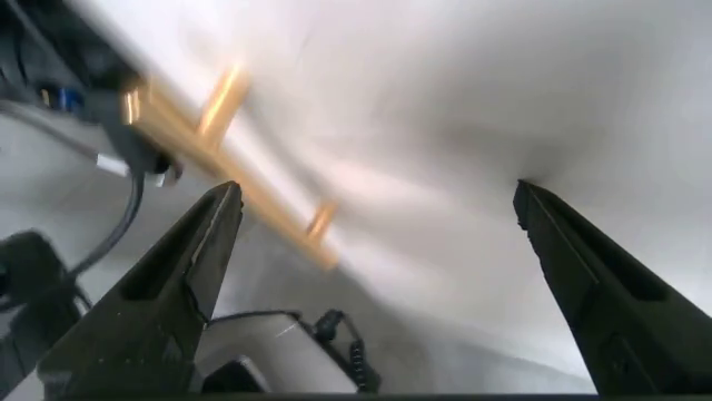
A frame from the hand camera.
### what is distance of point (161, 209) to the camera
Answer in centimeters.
Close to 76.0 cm.

